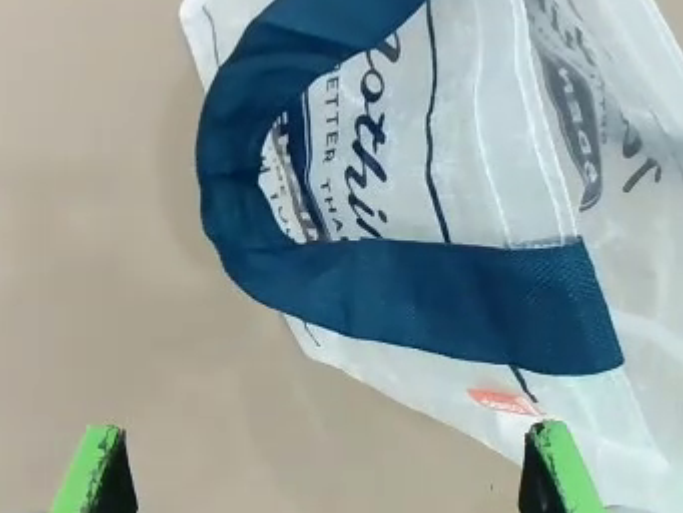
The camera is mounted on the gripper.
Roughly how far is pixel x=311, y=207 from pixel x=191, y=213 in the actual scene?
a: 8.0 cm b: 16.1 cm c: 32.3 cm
b: 16.1 cm

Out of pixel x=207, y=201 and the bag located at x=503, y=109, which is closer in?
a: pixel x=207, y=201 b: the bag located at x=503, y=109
b: the bag located at x=503, y=109

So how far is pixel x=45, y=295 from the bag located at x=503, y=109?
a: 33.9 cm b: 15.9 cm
a: 33.9 cm

